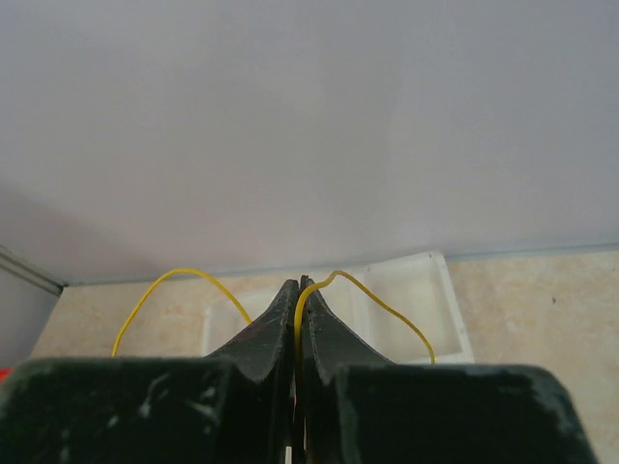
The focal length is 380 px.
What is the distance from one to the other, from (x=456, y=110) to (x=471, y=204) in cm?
15.6

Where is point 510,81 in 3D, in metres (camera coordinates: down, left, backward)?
(-0.143, -0.187, -0.348)

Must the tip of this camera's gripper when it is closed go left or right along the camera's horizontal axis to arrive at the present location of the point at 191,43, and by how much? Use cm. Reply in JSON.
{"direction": "left", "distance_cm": 10.8}

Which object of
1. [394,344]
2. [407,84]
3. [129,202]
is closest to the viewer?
[407,84]

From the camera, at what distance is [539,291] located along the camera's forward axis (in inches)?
20.35

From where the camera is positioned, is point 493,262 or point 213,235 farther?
point 213,235

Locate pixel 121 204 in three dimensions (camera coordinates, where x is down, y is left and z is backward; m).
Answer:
(-0.048, 0.292, -0.586)

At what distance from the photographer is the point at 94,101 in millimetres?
423

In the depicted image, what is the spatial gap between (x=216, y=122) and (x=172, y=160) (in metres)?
0.100

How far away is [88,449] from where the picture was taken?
0.096ft

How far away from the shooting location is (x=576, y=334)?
47.2cm

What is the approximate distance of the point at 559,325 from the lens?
485mm

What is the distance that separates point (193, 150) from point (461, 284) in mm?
420

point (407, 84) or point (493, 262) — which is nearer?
point (407, 84)

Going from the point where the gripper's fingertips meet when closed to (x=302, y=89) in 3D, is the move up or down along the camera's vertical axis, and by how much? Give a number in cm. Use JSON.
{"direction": "up", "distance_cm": 16.7}

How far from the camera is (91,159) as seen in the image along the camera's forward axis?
19.91 inches

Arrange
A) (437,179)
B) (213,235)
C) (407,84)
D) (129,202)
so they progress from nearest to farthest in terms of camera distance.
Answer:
(407,84) → (437,179) → (129,202) → (213,235)

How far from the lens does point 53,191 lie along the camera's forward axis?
0.578 meters

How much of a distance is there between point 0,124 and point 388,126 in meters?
0.477

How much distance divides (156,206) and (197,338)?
0.241 m

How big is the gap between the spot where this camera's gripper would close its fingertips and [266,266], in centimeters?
55.0

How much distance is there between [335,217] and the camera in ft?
1.799

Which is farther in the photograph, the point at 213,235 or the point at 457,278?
the point at 213,235

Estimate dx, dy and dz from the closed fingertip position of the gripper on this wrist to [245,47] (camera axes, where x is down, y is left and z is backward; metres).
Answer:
(-0.195, 0.056, -0.202)

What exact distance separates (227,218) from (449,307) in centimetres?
34.1

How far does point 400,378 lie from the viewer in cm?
3.3

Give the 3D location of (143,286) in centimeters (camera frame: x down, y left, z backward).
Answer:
(10.6, 34.0, -77.5)
